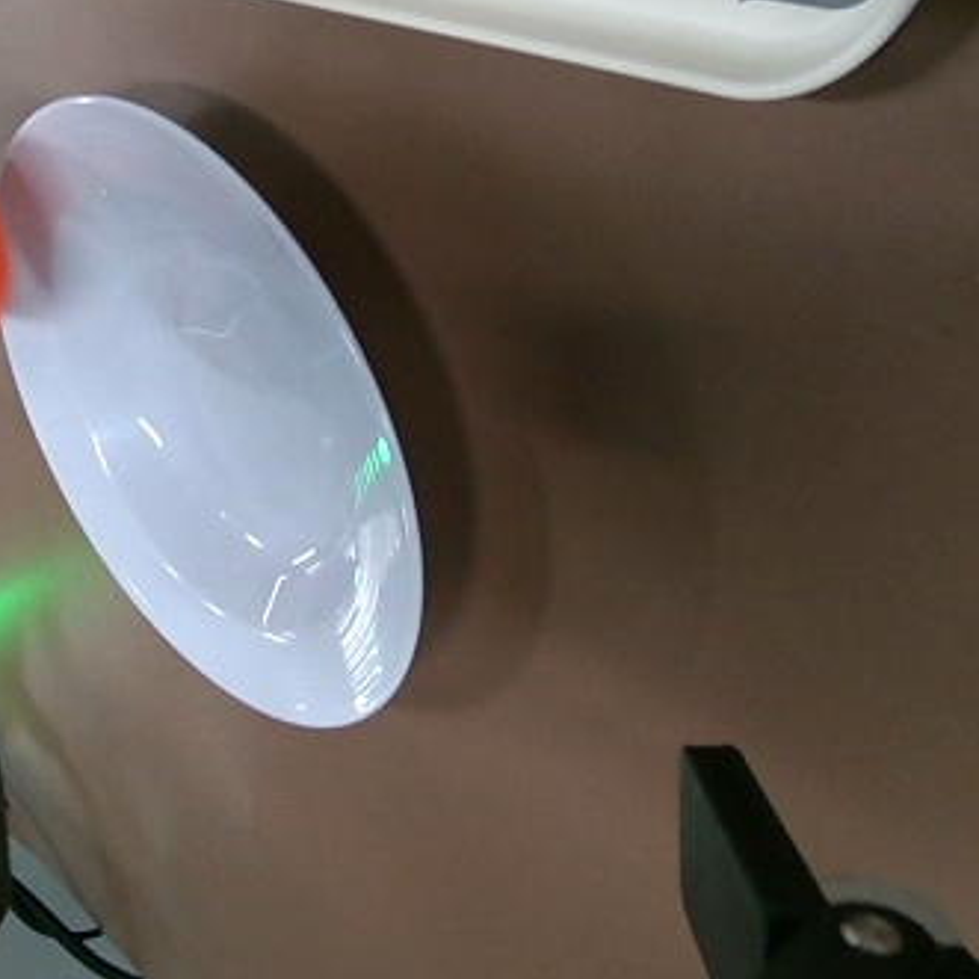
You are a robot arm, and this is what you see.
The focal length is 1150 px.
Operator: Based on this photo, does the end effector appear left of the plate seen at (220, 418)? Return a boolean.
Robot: false
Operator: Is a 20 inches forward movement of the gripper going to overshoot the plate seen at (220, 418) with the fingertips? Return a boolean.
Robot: true
